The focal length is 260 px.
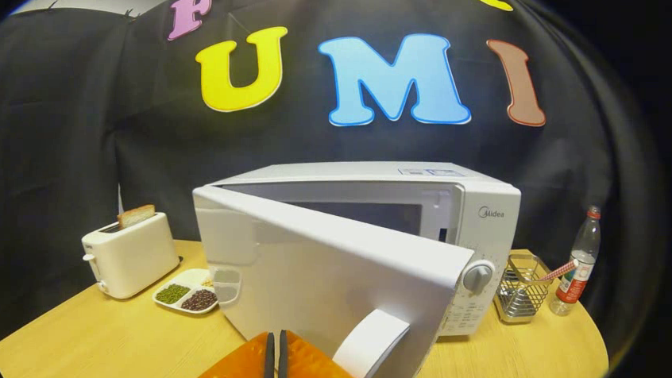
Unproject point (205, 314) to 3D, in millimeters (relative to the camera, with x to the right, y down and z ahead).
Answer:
(-217, 242, 350)

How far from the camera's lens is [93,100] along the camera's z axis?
1.937 feet

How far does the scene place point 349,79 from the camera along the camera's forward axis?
60.8 centimetres

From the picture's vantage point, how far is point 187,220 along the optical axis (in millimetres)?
741

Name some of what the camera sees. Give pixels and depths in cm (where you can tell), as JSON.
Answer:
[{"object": "white microwave", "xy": [468, 214], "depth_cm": 23.9}, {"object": "white toaster", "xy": [130, 255], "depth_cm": 39.3}, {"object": "wooden table", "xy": [102, 349], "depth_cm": 20.2}, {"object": "plastic bottle", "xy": [583, 259]}, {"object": "wire basket", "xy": [522, 289]}]

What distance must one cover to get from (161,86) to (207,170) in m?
0.41

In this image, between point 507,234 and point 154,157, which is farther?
point 154,157

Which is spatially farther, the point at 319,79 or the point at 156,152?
the point at 156,152

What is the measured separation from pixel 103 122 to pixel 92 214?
40.9 cm

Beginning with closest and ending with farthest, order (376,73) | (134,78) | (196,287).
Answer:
(196,287) → (376,73) → (134,78)

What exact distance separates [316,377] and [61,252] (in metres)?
0.96

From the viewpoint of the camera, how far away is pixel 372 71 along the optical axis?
59.1cm

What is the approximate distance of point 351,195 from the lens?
10.38 inches

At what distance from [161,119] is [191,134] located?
152 mm

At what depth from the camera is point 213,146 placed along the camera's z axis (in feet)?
2.29

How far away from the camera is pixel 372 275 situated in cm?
11.7

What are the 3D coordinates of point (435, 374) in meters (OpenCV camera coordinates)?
(0.135, 0.234, 0.213)

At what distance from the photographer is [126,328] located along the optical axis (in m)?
0.27
